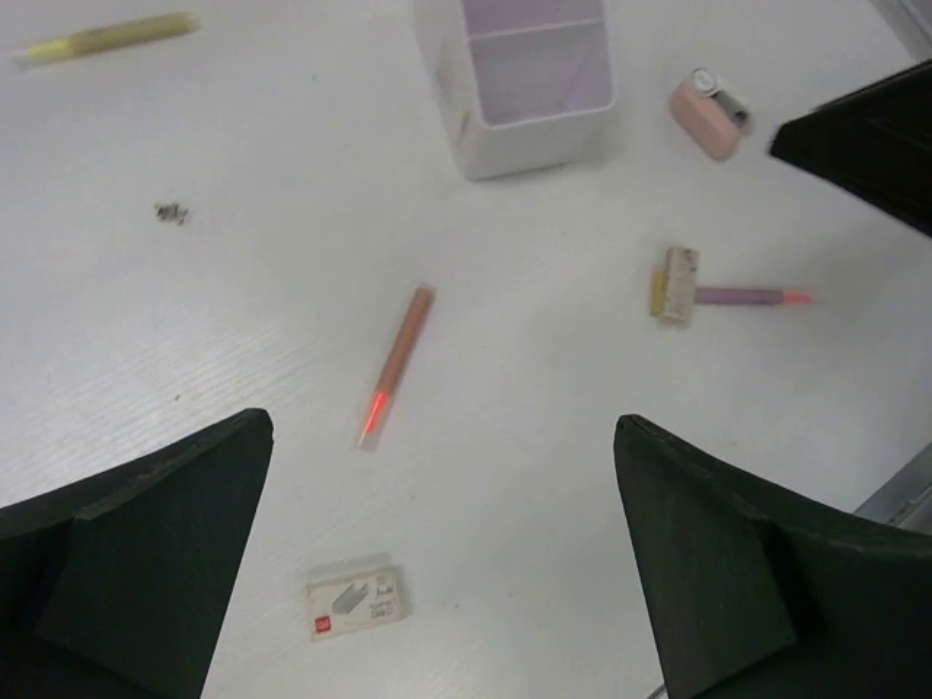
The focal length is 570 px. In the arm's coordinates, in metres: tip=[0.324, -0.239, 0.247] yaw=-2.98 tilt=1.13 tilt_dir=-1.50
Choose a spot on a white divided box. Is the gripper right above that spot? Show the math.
White divided box: pixel (522, 69)
Going straight down, the gripper lands at: (387, 466)
Offset right in the picture ~ 0.076 m
Offset up in the picture ~ 0.253 m
Picture right, in the arm's axes = (cos(yaw), sin(yaw)) = (cos(-2.98), sin(-2.98)) = (-0.987, -0.161)
Picture up, in the arm's axes = (-sin(yaw), cos(yaw)) = (0.161, -0.987)
Move = offset right * picture right + offset up * picture up = 0.076 * (-0.987, -0.161) + 0.253 * (0.161, -0.987) = (-0.034, -0.262) m
Goal = tip + move = (0.324, -0.239) + (-0.034, -0.262) = (0.290, -0.501) m
Distance to move = sqrt((-0.034)**2 + (-0.262)**2) = 0.264 m
Lined up (within 0.02 m)? 0.264 >= 0.02, so no
